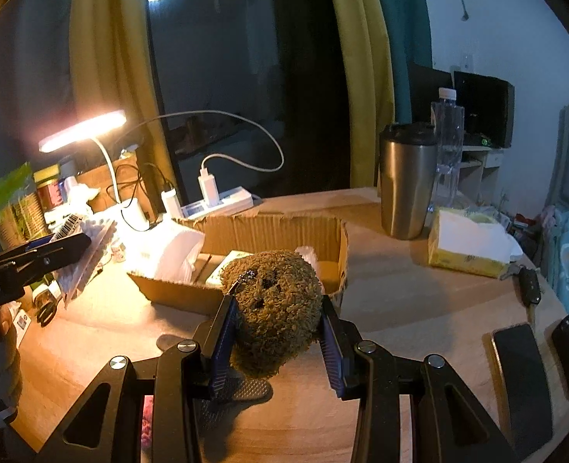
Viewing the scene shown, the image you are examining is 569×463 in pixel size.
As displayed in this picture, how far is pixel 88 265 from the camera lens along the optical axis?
0.406ft

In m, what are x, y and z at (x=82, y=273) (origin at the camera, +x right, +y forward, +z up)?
(-0.139, 0.119, -0.028)

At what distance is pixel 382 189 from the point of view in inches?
13.06

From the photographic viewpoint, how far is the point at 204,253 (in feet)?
1.19

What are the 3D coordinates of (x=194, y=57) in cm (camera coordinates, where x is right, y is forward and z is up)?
(-30.2, 61.4, 60.4)

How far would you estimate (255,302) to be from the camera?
0.11 meters

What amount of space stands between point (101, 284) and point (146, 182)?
0.26m

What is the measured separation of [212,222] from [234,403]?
0.24 meters

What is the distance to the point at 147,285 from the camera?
250mm

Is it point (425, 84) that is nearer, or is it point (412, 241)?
point (412, 241)

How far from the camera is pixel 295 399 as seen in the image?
173 mm

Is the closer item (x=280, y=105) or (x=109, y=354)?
(x=109, y=354)

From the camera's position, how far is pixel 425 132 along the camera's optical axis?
0.830ft

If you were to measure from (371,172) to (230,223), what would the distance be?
0.73 m

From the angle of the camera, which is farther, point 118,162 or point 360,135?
point 360,135

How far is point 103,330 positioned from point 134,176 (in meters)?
0.33

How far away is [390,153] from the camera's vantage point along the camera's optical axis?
28.2cm
